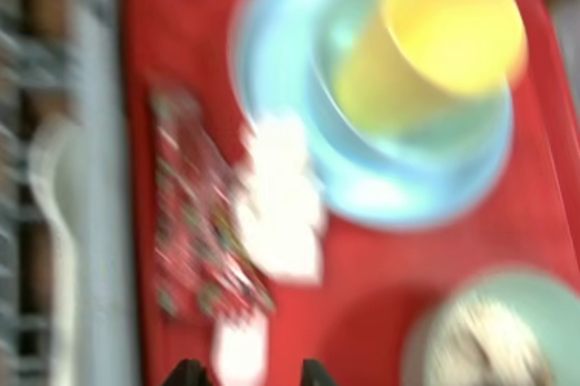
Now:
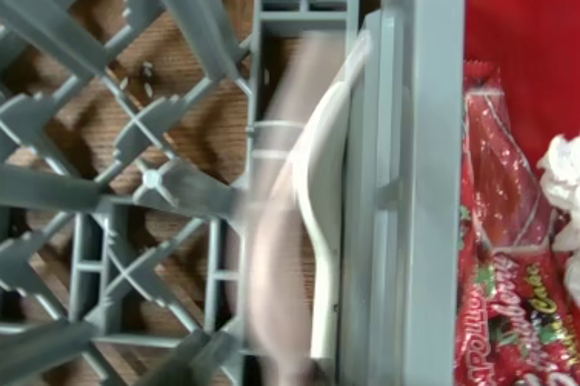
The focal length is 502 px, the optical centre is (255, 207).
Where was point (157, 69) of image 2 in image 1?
out of view
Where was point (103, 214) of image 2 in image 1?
out of view
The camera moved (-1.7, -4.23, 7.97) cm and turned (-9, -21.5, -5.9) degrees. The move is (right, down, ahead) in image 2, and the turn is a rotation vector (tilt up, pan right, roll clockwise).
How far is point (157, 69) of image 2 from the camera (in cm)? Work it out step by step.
Match in image 1: out of view, so can't triangulate
Depth by eye ~ 20.5 cm
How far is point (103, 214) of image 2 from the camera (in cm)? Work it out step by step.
Match in image 1: out of view, so can't triangulate
Depth by eye ~ 18.5 cm
